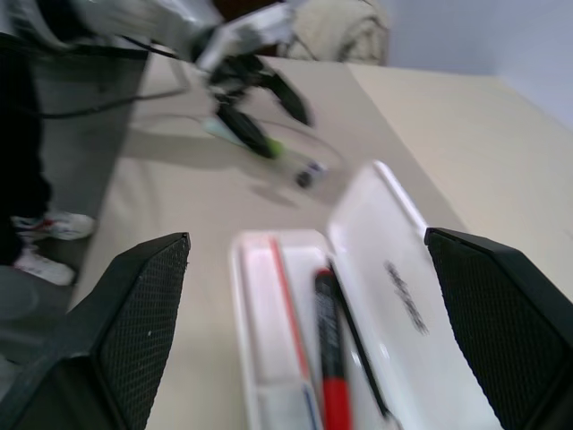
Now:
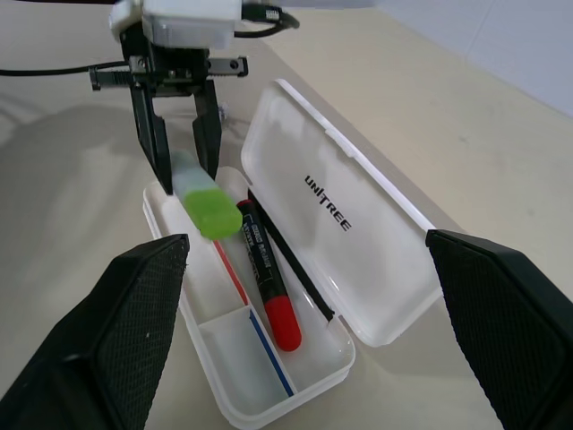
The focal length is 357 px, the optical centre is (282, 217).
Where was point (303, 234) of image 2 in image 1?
[375, 319]
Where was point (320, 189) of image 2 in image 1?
[401, 281]
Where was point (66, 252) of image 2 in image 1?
hidden
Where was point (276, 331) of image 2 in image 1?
[328, 417]
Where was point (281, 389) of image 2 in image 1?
out of view
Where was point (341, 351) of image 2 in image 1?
out of view
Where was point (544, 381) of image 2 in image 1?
on the gripper
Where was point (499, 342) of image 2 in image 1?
on the gripper
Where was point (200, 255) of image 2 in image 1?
[272, 315]
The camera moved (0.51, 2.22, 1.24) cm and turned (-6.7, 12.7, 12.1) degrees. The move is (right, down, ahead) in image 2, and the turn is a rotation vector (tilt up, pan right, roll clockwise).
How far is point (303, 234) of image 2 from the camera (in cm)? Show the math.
Same point in image 1: (375, 319)
Lens distortion: small
With the camera's turn undone = (375, 319) rotated by (6.7, -12.7, -12.1) degrees = (307, 260)
Parallax in y = 260 - 234 = 26 px
Pixels from centre = 260 - 217 = 43 px
Depth = (focal length · move down - pixels from centre · move ahead) / parallax = (357 · 2.22 - 43 · 1.24) / 26 = (792.54 - 53.32) / 26 = 739.22 / 26 = 28.4 cm
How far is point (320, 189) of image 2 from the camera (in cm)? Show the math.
Same point in image 1: (401, 281)
Lens distortion: small
With the camera's turn undone = (401, 281) rotated by (6.7, -12.7, -12.1) degrees = (323, 220)
Parallax in y = 220 - 189 = 31 px
Pixels from centre = 220 - 217 = 3 px
Depth = (focal length · move down - pixels from centre · move ahead) / parallax = (357 · 2.22 - 3 · 1.24) / 31 = (792.54 - 3.72) / 31 = 788.82 / 31 = 25.4 cm
